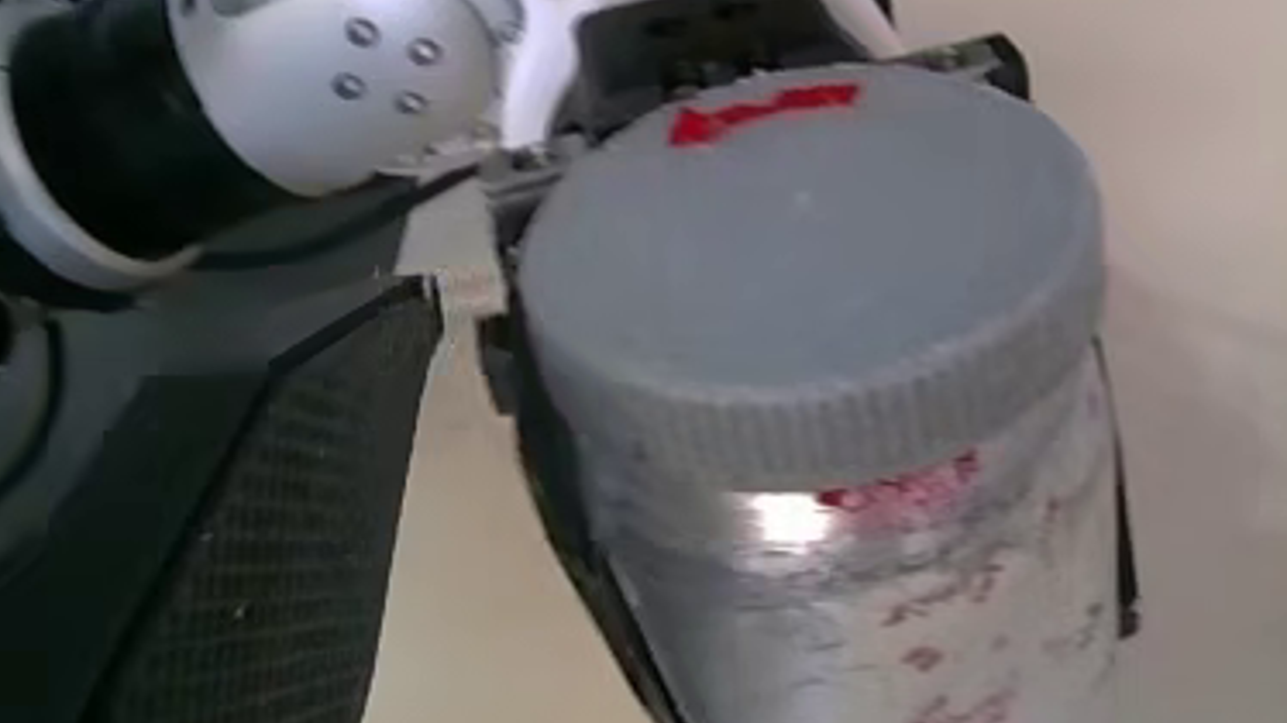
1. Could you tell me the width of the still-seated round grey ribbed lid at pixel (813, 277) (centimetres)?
It's about 4.6 cm across.
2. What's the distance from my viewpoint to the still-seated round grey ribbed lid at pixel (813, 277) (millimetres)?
109 mm from the camera.
